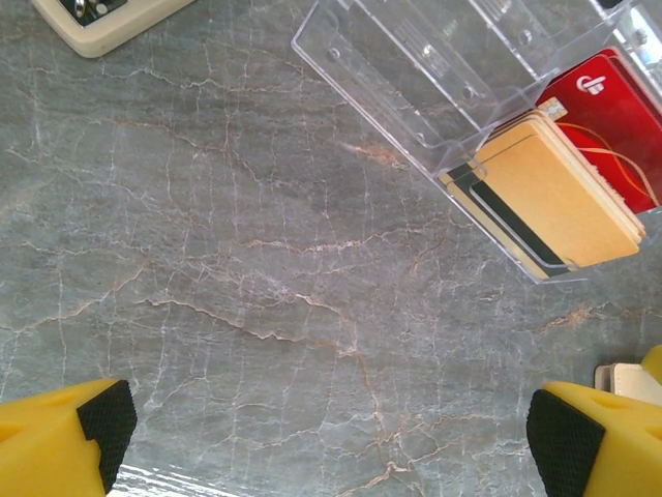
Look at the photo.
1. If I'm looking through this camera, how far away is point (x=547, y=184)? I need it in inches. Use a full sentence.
The camera sees point (x=547, y=184) at a depth of 7.6 in.
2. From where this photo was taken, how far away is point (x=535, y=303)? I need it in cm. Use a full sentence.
Seen from the camera, point (x=535, y=303) lies at a depth of 24.5 cm.
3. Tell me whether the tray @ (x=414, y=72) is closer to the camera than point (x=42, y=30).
no
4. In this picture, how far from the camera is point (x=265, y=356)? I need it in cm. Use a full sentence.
The distance from the camera to point (x=265, y=356) is 19.0 cm.
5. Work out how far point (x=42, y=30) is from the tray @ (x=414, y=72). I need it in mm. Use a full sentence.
Going straight from point (x=42, y=30) to the tray @ (x=414, y=72) covers 172 mm.
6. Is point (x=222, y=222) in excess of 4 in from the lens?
yes
